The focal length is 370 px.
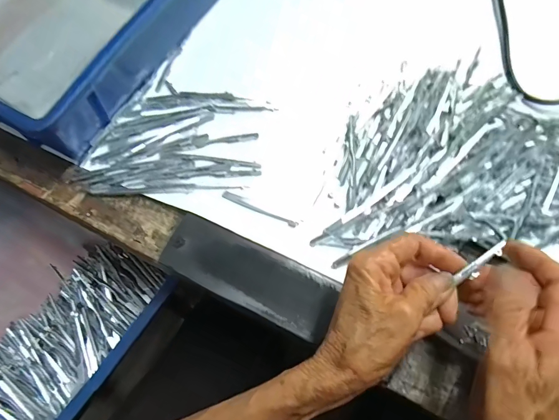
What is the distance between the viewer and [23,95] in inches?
15.05

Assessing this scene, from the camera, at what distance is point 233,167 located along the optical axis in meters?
0.366

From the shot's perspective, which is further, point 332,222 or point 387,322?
point 332,222

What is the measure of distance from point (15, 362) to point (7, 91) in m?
0.292

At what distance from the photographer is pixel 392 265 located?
239 millimetres

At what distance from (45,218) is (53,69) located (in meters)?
0.199

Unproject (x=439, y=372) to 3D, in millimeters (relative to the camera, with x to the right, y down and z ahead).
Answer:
(128, 131, 302)

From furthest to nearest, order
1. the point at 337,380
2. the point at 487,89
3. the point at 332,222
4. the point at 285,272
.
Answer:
the point at 487,89, the point at 332,222, the point at 285,272, the point at 337,380

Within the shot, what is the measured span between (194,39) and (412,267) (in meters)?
0.361

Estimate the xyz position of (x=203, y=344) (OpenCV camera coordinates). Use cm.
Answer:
(-10.4, 18.2, 49.2)

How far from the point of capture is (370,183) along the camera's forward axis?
357mm

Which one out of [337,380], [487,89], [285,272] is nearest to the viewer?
[337,380]

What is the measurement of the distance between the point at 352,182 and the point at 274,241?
0.096m

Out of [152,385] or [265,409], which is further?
[152,385]

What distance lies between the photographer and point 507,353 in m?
0.215

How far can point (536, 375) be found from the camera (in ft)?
0.691

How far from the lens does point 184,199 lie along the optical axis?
0.343m

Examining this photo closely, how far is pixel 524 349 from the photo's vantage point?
21.5 centimetres

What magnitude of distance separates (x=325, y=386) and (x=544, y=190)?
0.284m

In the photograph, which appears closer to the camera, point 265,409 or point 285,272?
point 265,409

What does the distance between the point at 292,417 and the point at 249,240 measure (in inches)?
5.79

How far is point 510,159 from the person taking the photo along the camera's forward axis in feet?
1.179

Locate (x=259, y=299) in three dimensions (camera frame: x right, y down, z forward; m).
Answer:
(-0.018, 0.074, 0.306)
